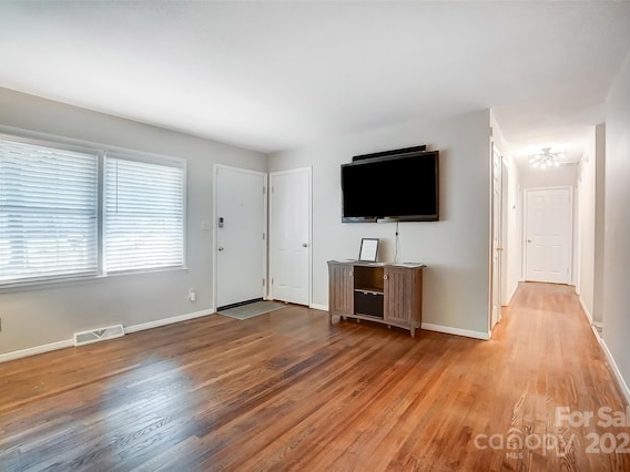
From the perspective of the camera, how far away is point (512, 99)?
3.11 m

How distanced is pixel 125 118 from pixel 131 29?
6.10 feet

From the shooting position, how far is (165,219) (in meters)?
4.03

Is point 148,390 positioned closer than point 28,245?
Yes

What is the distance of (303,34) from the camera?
2094 millimetres

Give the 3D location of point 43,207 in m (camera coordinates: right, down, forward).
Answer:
(-2.53, -0.26, 3.07)

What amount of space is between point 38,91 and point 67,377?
249 cm

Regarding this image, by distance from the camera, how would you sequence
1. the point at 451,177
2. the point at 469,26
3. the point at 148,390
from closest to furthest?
1. the point at 469,26
2. the point at 148,390
3. the point at 451,177

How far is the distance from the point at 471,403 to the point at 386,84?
2.52 meters

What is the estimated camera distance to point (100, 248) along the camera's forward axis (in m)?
3.46

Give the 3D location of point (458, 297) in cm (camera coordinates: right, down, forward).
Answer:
(157, 67, 359)

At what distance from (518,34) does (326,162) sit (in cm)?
281

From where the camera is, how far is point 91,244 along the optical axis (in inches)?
134

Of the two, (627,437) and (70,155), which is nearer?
(627,437)

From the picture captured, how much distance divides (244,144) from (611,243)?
428cm

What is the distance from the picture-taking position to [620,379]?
2.39 m

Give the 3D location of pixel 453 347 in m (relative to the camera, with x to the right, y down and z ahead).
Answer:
(1.35, 1.09, 3.22)

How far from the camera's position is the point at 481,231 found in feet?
11.4

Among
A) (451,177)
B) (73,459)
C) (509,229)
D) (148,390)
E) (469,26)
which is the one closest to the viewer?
(73,459)

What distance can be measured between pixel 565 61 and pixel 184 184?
13.1ft

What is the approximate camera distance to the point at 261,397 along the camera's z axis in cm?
226

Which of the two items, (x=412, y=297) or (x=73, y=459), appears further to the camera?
(x=412, y=297)

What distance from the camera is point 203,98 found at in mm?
3100
